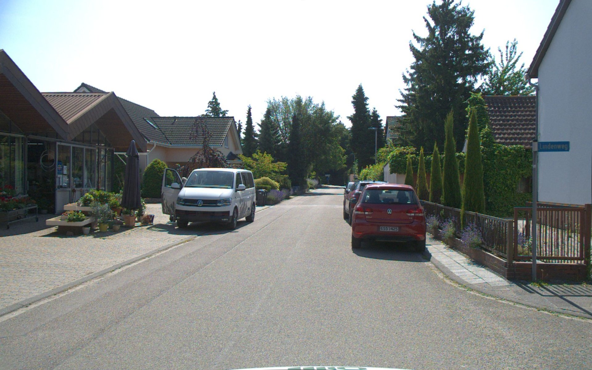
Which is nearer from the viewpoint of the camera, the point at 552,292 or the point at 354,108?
the point at 552,292

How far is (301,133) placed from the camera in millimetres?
57866

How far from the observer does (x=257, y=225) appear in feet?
56.6

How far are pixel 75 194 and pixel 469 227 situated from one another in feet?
48.3

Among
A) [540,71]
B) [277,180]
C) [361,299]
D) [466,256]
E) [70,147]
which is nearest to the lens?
[361,299]

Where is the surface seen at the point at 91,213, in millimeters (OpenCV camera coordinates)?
(-6254, 899, 14880)

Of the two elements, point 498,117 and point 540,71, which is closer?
point 540,71

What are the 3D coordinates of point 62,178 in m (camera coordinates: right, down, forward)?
(-8.96, -0.12, 18.73)

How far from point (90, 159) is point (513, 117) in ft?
64.8

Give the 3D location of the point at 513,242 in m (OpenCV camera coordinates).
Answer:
(3.46, 0.94, 8.11)

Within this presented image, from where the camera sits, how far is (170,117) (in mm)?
43148

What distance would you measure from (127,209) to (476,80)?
133 feet

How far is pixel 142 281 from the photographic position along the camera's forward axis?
26.3 feet

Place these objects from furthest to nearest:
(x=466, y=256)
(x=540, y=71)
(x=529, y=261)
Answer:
(x=540, y=71)
(x=466, y=256)
(x=529, y=261)

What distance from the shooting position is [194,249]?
1149 centimetres

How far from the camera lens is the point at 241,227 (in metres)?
16.8

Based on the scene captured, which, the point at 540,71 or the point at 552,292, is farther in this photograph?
the point at 540,71

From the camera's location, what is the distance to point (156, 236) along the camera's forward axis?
14424mm

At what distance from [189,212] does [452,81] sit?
39601 mm

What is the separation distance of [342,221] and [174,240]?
734 cm

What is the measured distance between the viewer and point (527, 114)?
936 inches

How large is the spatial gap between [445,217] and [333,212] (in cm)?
1098

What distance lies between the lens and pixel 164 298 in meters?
6.92
